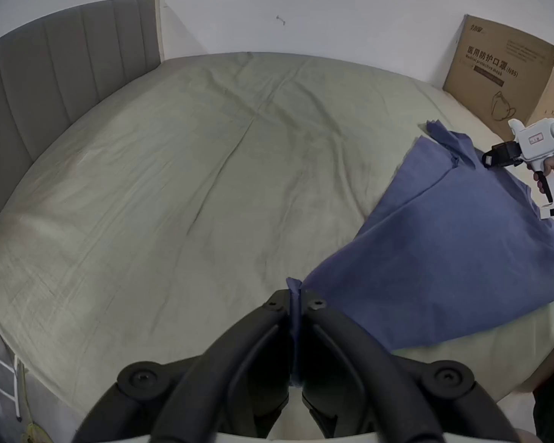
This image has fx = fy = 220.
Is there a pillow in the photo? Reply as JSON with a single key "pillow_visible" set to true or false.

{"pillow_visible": false}

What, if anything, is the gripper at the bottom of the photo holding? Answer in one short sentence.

It is holding a corner of a blue cloth between its black fingers.

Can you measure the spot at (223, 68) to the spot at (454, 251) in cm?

76.4 cm.

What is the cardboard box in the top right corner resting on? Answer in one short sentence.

The cardboard box is on the pale, cloth-covered surface.

